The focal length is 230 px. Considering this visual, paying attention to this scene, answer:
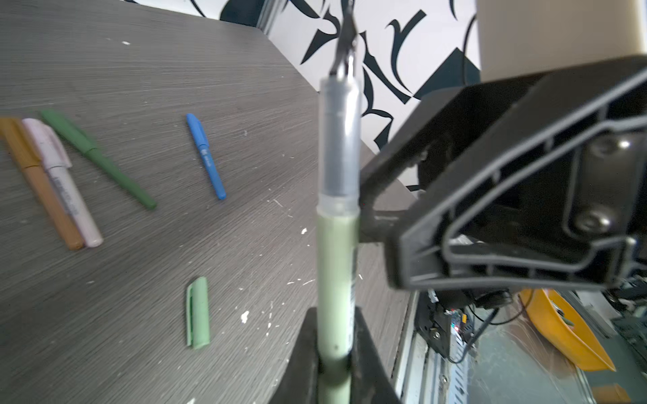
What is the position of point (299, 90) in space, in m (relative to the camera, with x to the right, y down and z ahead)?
(-0.086, -0.254, 0.597)

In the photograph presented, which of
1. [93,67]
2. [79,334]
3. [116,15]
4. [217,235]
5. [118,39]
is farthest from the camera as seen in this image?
[116,15]

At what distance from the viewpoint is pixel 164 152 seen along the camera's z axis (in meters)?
0.288

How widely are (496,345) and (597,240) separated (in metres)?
0.547

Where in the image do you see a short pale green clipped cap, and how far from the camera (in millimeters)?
(199, 311), 212 millimeters

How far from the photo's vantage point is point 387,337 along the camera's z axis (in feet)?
1.078

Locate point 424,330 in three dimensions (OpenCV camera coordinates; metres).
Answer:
(0.150, 0.208, 0.365)

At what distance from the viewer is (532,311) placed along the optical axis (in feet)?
1.978

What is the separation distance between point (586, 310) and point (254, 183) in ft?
4.434

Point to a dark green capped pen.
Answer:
(99, 161)

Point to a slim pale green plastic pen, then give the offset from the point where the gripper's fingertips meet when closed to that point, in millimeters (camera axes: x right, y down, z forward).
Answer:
[337, 266], offset (2, -33, -35)

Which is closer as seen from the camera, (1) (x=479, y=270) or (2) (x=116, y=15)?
(1) (x=479, y=270)

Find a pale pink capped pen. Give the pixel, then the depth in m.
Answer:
(65, 185), 0.205 m

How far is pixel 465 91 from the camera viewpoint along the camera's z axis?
0.096 m

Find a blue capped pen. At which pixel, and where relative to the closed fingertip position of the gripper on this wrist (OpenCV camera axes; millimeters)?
(206, 156), offset (-172, -99, 215)

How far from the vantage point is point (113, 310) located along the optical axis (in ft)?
0.615

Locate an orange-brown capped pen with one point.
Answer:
[38, 182]

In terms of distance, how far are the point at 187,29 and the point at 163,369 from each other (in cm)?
55.3

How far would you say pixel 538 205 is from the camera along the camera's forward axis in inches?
3.01

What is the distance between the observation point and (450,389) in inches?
13.17

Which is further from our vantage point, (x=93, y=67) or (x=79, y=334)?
(x=93, y=67)

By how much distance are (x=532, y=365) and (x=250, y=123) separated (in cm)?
76.3

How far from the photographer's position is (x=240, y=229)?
0.951 feet
